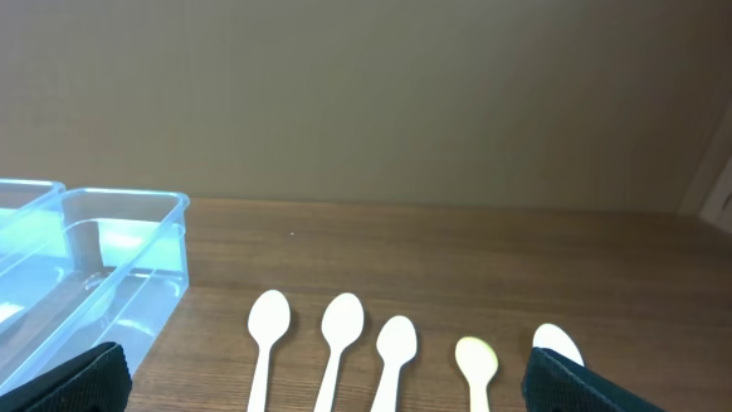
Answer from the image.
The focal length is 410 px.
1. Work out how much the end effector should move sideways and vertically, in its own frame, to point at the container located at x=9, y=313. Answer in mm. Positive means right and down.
(-294, 166)
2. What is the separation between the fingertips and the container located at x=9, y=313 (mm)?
408
